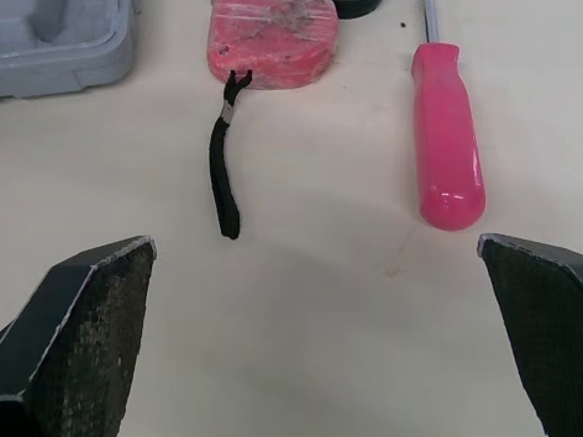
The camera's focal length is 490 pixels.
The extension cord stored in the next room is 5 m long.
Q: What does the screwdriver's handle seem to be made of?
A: It seems to be made of smooth, shiny plastic.
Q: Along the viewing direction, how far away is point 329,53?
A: approximately 22.1 centimetres
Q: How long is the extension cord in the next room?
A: The extension cord is 5 m long.
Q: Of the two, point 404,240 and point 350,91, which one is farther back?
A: point 350,91
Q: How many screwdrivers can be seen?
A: Just one
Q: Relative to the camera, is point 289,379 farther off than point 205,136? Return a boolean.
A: false
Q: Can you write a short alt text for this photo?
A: A few hand tools lie on a pale surface, seen from between two dark gripper fingers.
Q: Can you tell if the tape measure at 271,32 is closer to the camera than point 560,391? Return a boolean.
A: false
